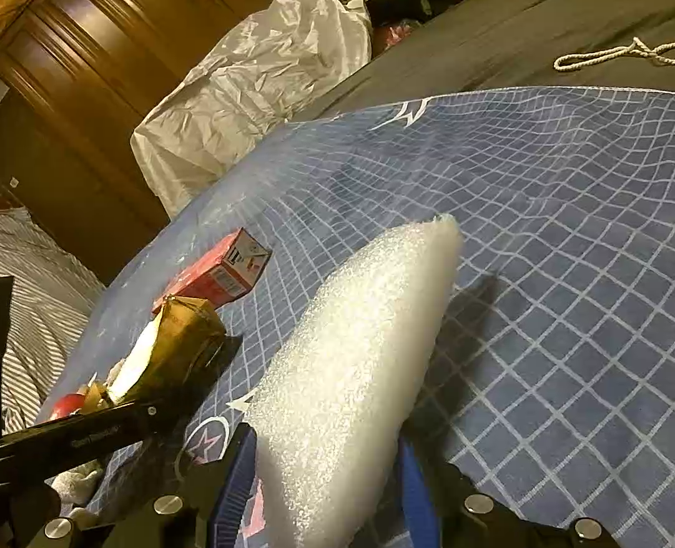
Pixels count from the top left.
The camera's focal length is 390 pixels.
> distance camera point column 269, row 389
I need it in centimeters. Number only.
12.1
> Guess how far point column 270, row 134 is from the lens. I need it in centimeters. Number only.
121.3
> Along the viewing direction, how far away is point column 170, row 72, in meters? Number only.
1.739
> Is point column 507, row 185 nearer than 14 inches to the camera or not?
Yep
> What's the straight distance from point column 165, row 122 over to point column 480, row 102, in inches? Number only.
55.9
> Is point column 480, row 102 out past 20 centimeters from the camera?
Yep
